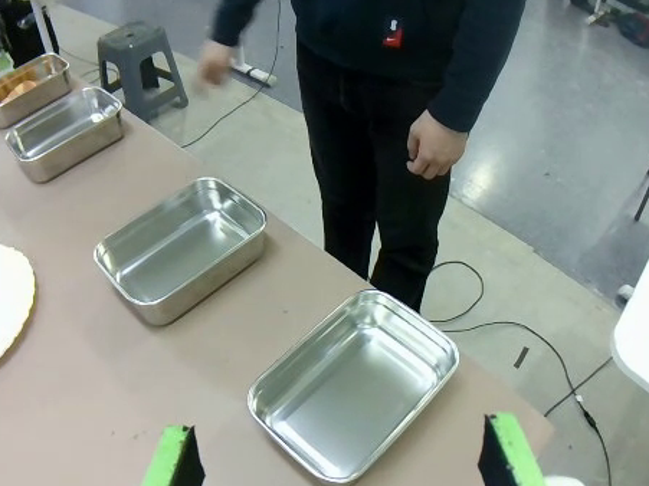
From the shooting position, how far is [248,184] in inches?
81.88

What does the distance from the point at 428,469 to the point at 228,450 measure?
19.1 cm

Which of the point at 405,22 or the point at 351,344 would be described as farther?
the point at 405,22

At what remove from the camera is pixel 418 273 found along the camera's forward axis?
126.2cm

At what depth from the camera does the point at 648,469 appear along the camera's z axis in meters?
1.212

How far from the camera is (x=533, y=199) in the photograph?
199.0 cm

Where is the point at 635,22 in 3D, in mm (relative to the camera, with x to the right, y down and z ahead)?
(2364, -1739, 3245)

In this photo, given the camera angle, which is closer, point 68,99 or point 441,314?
point 68,99

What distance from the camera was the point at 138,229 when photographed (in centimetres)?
60.1

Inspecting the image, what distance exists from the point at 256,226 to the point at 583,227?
1.689 m

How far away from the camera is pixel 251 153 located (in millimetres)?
2221

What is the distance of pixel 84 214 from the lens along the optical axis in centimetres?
67.7

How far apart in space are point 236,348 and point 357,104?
51.9 cm

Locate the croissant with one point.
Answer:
(20,89)

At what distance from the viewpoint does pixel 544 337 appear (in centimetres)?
154.7

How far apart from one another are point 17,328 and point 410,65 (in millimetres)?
651

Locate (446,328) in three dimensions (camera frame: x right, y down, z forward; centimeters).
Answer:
(38.2, 26.2, 157.5)

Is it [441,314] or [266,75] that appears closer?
[441,314]
